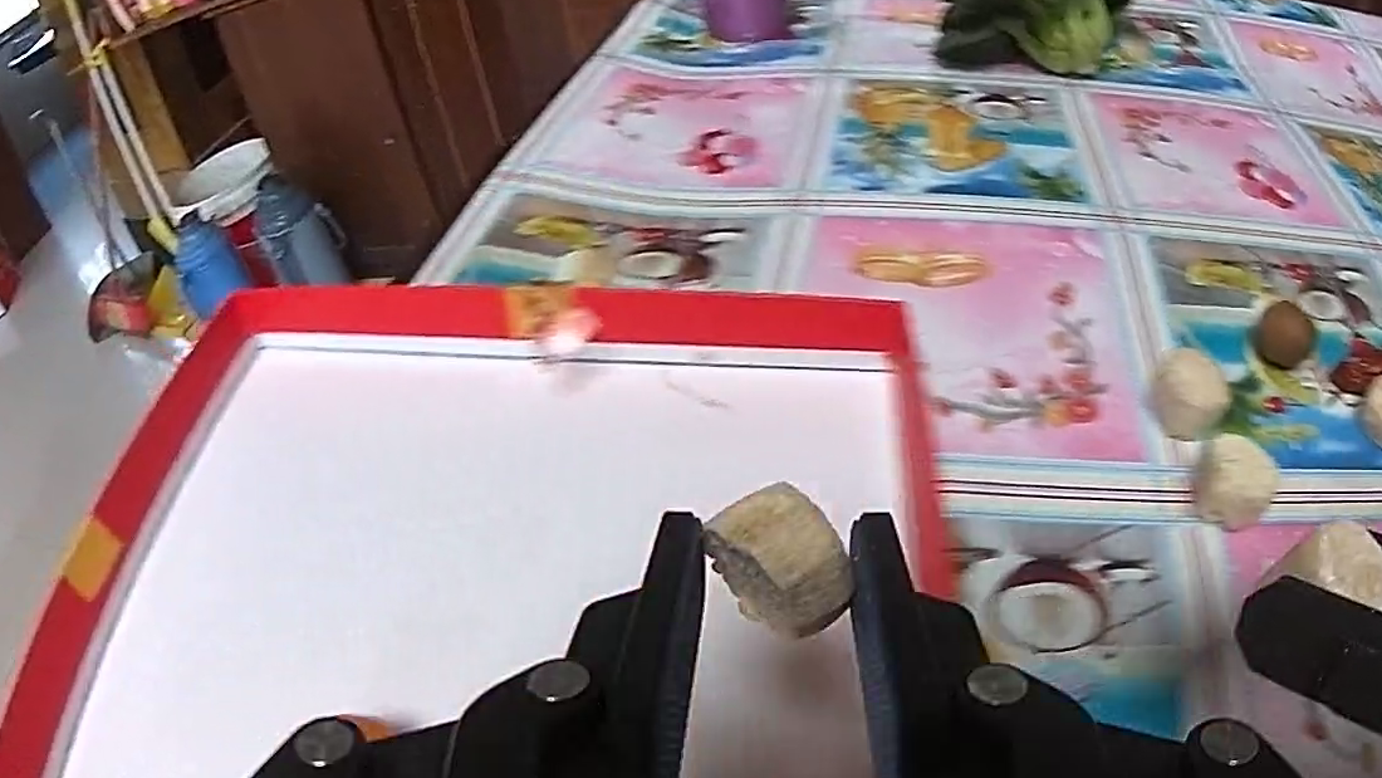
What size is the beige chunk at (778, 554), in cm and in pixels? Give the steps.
Real size ≈ 2.4 cm
Endpoints: (745, 497), (821, 629)
Apparent size = √((821 − 745)² + (629 − 497)²) = 152 px
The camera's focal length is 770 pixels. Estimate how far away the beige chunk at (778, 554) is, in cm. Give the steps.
Distance = focal length × real size / apparent size = 770 × 2.4 / 152 = 12.2 cm
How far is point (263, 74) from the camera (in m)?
1.282
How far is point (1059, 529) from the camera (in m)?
0.213
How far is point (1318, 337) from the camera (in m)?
0.259
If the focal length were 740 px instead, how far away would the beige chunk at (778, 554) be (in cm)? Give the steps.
Distance = focal length × real size / apparent size = 740 × 2.4 / 152 = 11.7 cm
